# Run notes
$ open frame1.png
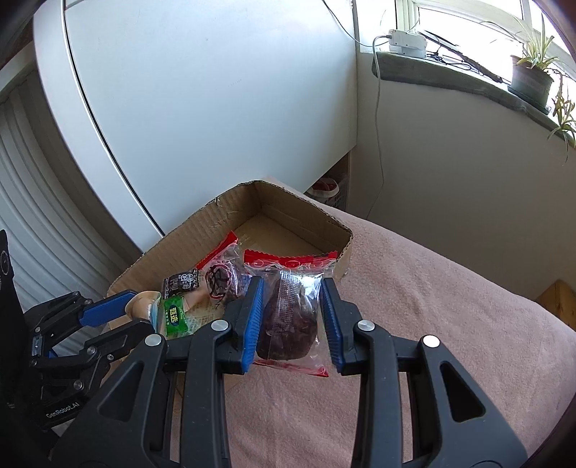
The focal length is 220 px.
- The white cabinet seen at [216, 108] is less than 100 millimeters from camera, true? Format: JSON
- {"value": false}
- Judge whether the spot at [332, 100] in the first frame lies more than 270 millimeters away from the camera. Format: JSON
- {"value": true}
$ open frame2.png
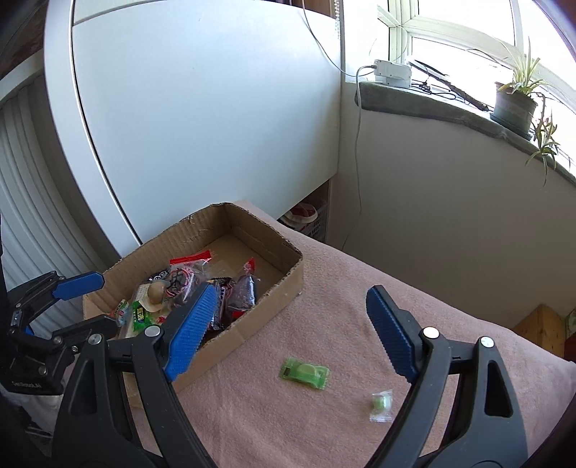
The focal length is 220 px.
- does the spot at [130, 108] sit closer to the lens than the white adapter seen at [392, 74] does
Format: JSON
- {"value": true}
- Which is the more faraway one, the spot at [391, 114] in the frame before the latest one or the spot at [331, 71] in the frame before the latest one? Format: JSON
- {"value": "spot at [391, 114] in the frame before the latest one"}
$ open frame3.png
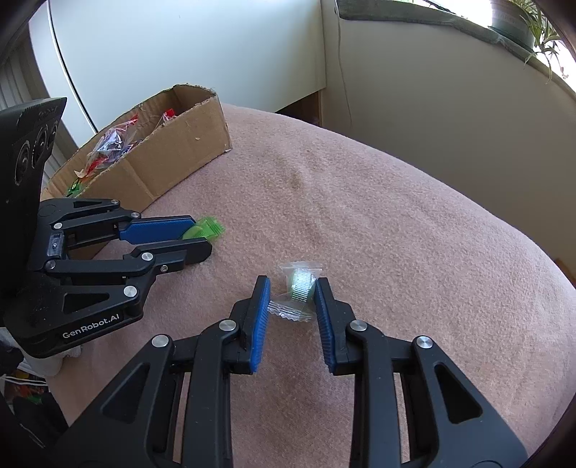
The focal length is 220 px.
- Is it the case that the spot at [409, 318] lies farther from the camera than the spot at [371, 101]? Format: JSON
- {"value": false}
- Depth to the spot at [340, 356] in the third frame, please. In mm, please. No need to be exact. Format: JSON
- {"value_mm": 66}
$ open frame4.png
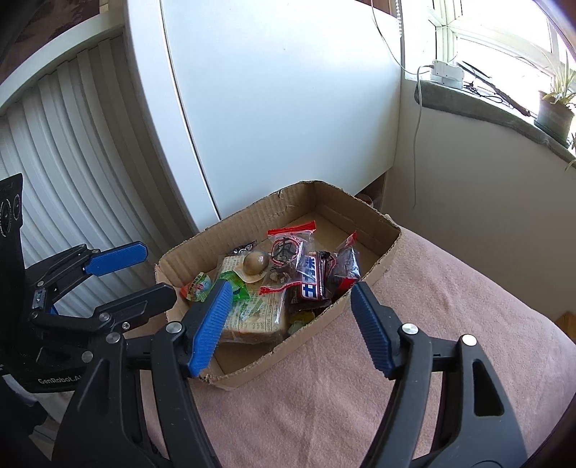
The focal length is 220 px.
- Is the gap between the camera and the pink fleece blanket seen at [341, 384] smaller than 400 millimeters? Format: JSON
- {"value": true}
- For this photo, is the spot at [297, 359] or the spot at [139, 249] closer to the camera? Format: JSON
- {"value": "spot at [139, 249]"}
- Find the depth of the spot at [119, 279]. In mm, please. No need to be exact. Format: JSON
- {"value_mm": 370}
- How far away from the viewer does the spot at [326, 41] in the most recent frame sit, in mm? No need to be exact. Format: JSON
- {"value_mm": 289}
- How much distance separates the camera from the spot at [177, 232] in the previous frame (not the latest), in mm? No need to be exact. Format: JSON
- {"value_mm": 152}
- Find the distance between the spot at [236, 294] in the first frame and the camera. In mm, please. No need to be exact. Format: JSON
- {"value_mm": 170}
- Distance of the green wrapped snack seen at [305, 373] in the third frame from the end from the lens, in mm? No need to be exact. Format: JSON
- {"value_mm": 188}
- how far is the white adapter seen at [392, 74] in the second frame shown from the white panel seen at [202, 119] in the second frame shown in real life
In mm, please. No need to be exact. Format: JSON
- {"value_mm": 544}
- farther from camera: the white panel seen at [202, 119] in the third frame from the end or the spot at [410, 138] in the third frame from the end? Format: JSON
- {"value": "spot at [410, 138] in the third frame from the end"}
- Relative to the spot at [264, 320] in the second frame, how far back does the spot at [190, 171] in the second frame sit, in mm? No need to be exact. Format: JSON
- {"value_mm": 101}
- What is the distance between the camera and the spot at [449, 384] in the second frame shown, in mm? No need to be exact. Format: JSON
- {"value_mm": 151}
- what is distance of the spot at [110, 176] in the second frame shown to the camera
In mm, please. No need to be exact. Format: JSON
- {"value_mm": 219}
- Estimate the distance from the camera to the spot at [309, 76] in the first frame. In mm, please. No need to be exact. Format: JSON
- {"value_mm": 382}
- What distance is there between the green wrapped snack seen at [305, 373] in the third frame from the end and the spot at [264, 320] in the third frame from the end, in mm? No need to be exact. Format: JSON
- {"value_mm": 73}
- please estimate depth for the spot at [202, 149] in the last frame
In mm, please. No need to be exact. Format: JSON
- {"value_mm": 265}
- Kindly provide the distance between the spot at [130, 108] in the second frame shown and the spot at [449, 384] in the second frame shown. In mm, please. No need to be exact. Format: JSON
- {"value_mm": 510}
